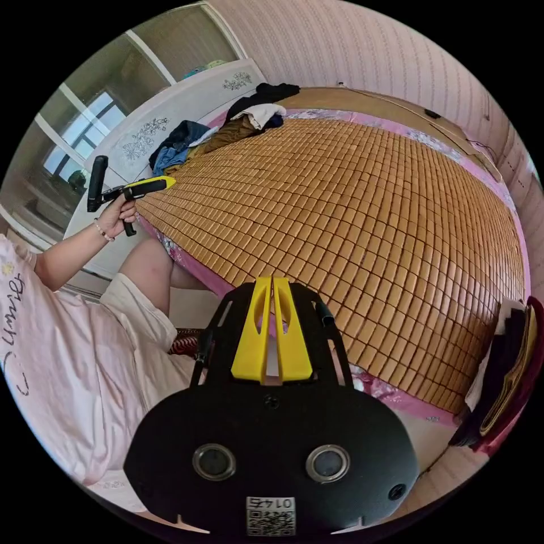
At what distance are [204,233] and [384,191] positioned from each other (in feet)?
1.604

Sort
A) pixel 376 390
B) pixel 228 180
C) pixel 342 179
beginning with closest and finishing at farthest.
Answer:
pixel 376 390, pixel 342 179, pixel 228 180

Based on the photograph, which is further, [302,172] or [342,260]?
[302,172]

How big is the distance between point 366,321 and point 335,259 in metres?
0.127

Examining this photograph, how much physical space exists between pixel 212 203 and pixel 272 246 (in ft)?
0.904

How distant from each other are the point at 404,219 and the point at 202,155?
3.031 ft

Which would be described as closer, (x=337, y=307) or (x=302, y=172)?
(x=337, y=307)

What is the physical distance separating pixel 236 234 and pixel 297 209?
15.8 centimetres

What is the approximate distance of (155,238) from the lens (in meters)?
0.512

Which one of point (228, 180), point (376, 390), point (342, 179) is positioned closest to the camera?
point (376, 390)

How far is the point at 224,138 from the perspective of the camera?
23.79 inches

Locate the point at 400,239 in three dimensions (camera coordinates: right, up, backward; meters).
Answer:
(0.266, 0.078, -0.258)

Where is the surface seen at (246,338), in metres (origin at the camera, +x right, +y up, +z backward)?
(-0.012, -0.029, -0.072)

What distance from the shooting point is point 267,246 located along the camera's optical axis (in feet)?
1.120

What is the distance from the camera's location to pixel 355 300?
25.6cm

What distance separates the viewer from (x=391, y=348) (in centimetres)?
21.1

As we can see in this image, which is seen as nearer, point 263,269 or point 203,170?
point 263,269

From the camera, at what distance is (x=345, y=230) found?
11.74 inches

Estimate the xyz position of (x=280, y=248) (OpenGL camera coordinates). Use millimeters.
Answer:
(19, 62, -329)

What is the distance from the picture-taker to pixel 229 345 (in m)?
0.068

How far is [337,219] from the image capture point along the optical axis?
0.312 m

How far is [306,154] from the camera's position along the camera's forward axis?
1.368 ft

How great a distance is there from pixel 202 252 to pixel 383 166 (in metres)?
0.567
